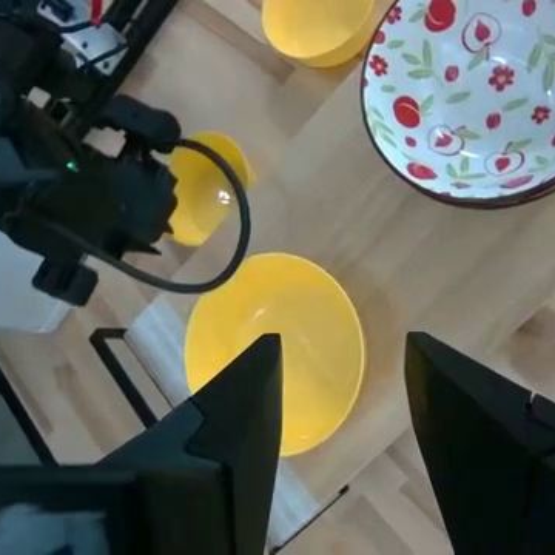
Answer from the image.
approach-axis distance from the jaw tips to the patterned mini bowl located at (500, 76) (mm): 192
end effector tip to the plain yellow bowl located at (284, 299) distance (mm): 222
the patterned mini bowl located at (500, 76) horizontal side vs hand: right
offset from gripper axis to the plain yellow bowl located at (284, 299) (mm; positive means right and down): [-26, 75]
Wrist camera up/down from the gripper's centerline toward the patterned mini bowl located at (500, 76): up
